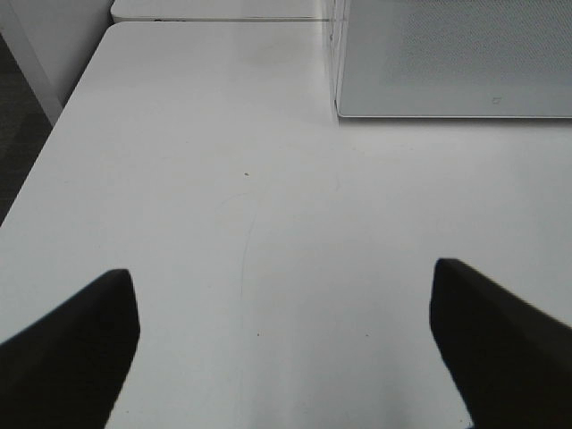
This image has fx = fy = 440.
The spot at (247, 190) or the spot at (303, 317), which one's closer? The spot at (303, 317).
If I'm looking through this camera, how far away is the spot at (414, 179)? Roughly 48.2 cm.
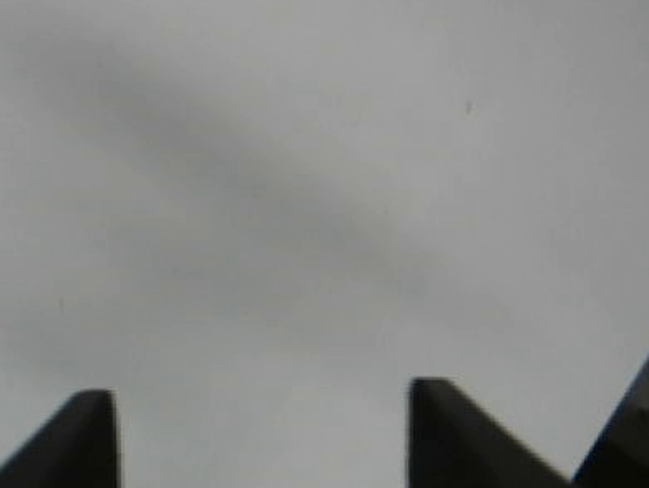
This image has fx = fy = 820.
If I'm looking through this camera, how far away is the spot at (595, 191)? Roughly 30.3 cm.
